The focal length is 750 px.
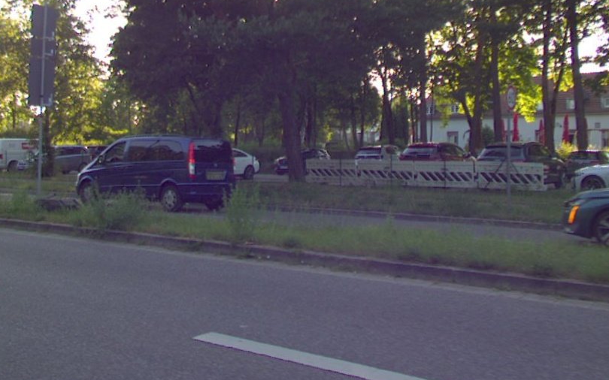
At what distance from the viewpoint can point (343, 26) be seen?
1989cm

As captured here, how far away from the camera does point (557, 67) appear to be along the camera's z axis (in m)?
45.0

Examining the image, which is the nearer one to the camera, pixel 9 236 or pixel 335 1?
pixel 9 236

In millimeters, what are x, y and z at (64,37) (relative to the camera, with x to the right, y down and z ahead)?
(-10728, -6585, 32193)

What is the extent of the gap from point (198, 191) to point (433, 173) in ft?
34.3

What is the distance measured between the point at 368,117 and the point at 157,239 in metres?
35.3

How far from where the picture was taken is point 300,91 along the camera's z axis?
2092 cm

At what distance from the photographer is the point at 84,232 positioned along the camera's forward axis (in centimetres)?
1143

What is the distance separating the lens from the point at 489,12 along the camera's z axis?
40259 mm

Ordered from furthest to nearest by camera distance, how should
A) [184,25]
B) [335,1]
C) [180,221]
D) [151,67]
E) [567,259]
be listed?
[151,67] > [184,25] > [335,1] > [180,221] > [567,259]

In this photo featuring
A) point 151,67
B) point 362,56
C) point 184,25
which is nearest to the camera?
point 362,56

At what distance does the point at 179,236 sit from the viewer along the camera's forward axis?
10.5 m

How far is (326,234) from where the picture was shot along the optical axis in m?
10.4

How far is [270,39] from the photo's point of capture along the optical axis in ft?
64.3

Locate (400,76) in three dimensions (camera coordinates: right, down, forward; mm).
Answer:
(5364, -6300, 43044)

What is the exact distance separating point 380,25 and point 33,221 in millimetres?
12326

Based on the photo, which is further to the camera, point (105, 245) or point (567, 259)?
point (105, 245)

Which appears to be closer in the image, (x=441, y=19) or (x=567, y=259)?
(x=567, y=259)

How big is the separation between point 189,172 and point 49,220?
233 inches

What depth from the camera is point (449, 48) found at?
4192cm

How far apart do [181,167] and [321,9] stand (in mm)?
5982

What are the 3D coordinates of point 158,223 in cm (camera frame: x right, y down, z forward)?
(-230, 51, 1163)

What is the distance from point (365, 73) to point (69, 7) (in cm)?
1771
